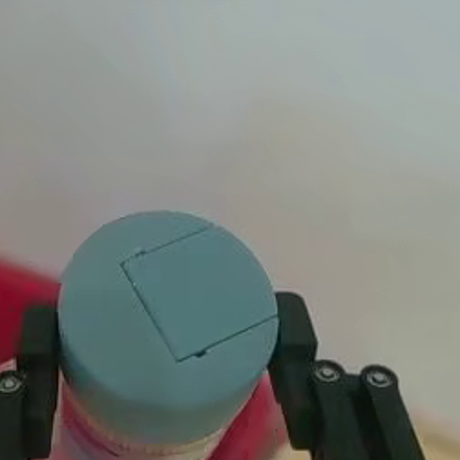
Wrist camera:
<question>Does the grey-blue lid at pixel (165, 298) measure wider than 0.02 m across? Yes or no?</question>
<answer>Yes.</answer>
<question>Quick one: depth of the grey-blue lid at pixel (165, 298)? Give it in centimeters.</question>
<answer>Depth: 15.1 cm.</answer>
